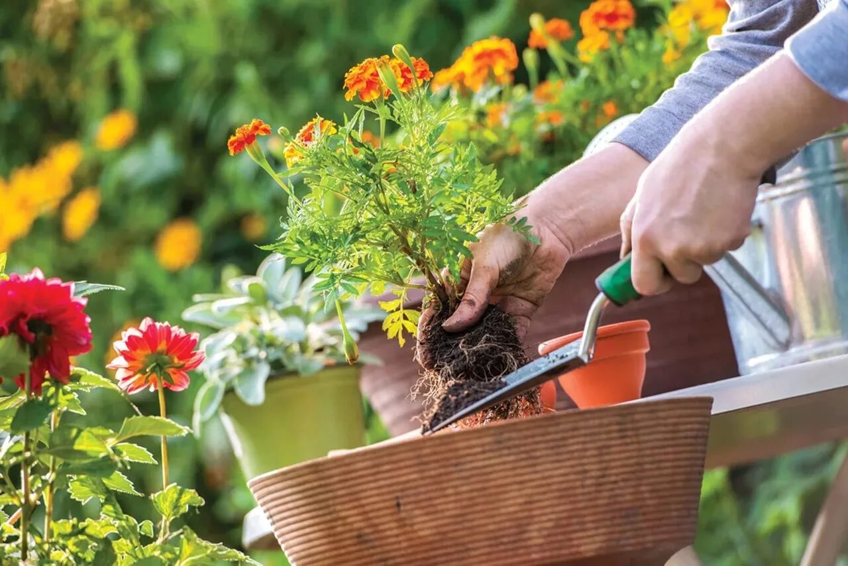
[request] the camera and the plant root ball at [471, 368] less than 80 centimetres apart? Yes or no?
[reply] No
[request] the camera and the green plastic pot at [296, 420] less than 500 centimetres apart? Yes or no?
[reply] Yes
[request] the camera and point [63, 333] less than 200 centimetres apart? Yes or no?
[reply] Yes
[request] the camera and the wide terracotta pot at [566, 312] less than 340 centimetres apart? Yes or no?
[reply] Yes
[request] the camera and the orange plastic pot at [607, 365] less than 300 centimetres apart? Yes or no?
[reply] Yes
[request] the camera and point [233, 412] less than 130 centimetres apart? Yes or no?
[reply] No
